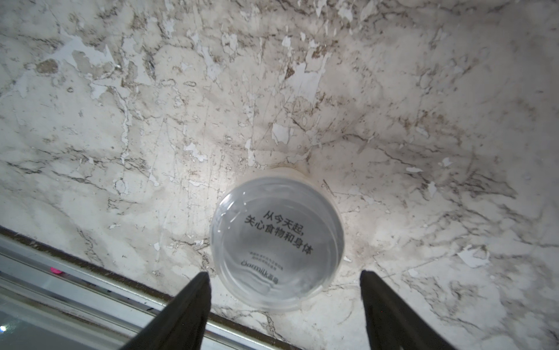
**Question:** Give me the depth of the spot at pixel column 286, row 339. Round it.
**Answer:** about 20 centimetres

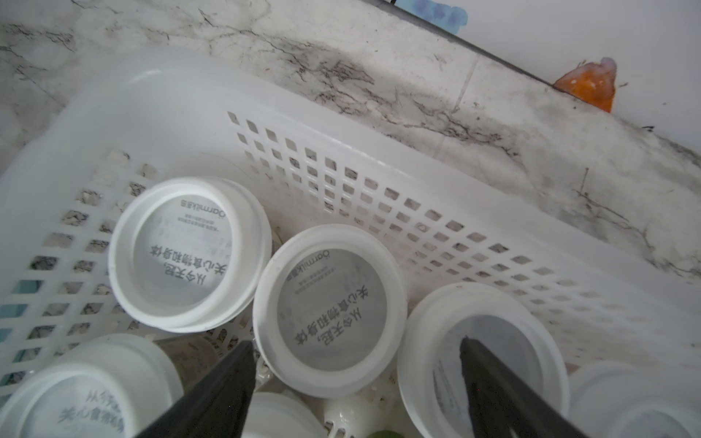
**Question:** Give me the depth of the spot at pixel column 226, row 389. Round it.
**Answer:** about 8 centimetres

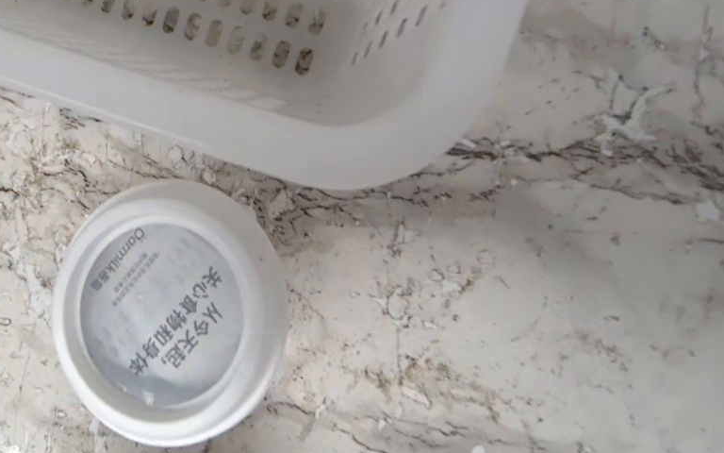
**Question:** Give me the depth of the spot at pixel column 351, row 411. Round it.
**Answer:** about 26 centimetres

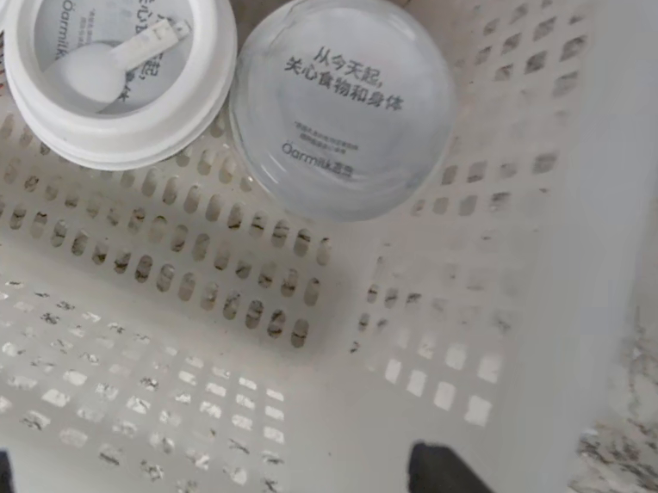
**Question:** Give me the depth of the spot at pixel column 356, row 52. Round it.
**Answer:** about 19 centimetres

